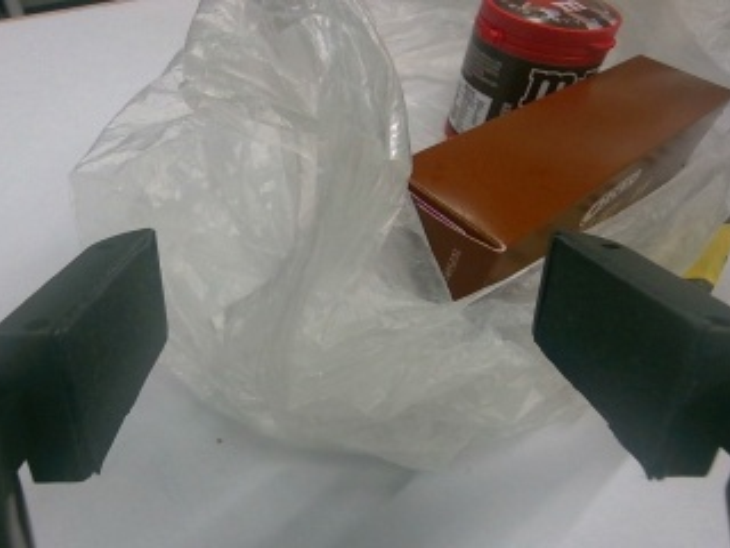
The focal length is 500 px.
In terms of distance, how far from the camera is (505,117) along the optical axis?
0.647 feet

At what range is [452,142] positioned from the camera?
0.18m

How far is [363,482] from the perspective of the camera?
0.15 meters

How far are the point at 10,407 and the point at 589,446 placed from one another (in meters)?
0.16

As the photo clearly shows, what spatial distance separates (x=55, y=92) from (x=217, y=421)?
23.8 cm

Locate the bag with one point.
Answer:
(293, 229)

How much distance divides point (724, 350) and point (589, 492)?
10.2 centimetres

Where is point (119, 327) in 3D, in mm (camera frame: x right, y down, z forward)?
(-42, 9, 80)

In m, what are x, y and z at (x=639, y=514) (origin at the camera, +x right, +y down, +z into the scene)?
(0.081, 0.071, 0.154)

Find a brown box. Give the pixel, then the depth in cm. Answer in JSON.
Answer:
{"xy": [566, 172], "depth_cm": 17.6}

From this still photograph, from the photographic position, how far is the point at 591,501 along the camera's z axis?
154 millimetres

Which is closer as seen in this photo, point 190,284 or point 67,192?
point 190,284

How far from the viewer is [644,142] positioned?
0.657 feet

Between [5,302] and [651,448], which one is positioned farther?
[5,302]

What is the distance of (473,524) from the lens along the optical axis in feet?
0.47

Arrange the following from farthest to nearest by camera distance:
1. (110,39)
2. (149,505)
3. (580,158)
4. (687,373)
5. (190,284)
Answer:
(110,39) > (580,158) > (190,284) > (149,505) > (687,373)

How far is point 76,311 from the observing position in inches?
2.69

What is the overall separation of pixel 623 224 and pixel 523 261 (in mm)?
61

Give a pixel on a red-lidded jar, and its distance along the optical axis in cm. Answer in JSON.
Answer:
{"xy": [532, 51], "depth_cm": 22.6}

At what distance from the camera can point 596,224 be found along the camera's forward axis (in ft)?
0.63
